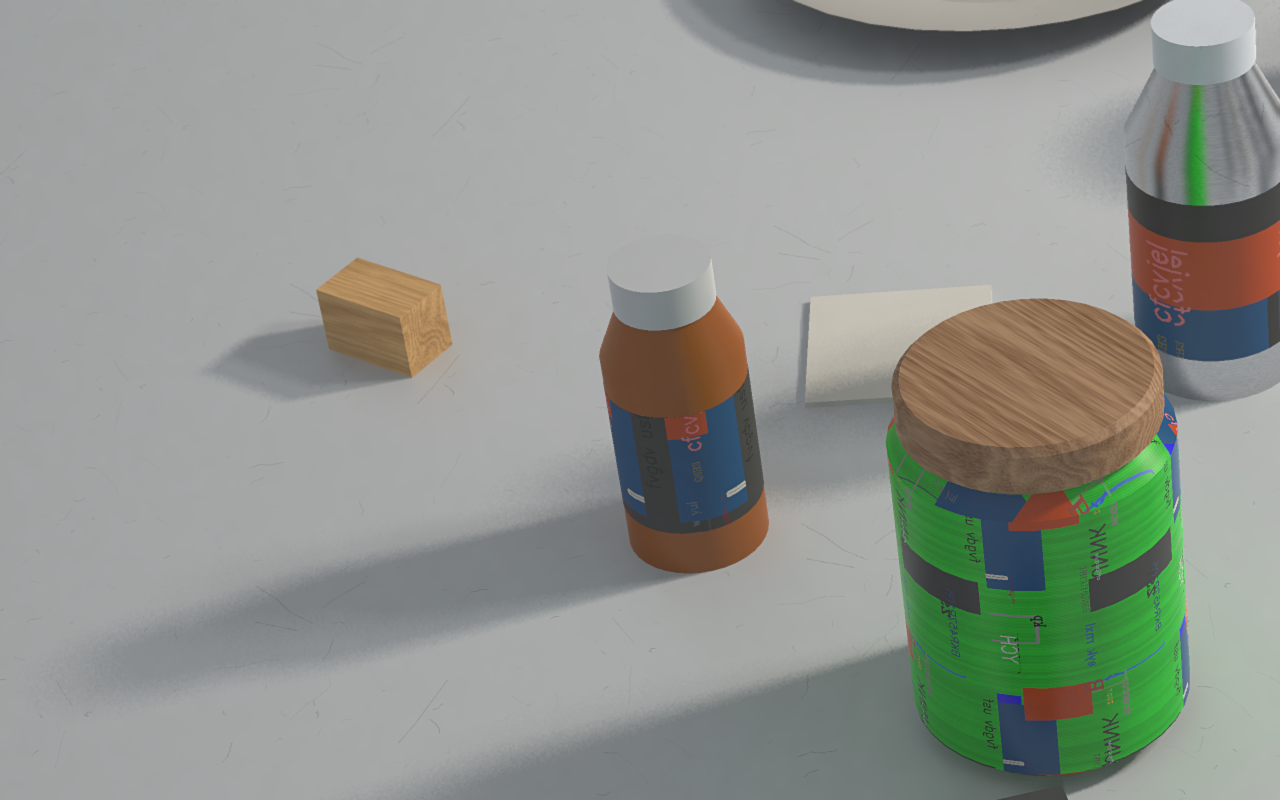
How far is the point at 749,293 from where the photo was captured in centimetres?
115.8

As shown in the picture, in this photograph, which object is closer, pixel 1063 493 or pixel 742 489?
pixel 1063 493

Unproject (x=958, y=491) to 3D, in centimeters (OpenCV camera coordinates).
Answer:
(8.1, 2.3, 90.0)

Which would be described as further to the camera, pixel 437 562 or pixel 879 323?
pixel 879 323

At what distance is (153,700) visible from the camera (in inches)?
40.39

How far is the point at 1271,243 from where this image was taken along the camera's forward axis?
1.05m

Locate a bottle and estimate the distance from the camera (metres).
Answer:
(1206, 204), 1.036 metres

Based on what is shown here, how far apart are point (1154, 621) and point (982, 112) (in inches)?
13.56

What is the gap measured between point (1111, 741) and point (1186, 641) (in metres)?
0.04

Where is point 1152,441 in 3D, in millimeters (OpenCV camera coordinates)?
(132, 11, 906)

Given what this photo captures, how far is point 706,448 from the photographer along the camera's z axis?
101.6 centimetres

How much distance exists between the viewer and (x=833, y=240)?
3.861ft

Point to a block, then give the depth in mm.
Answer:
[384,317], 1134 mm

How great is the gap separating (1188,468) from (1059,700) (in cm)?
14.8

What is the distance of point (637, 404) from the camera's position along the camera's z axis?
3.311 feet

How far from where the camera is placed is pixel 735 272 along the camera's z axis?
1169 mm

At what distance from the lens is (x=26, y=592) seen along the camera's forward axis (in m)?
1.08

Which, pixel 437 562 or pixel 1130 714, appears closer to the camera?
pixel 1130 714

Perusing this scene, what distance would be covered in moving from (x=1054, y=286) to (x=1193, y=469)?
109 millimetres
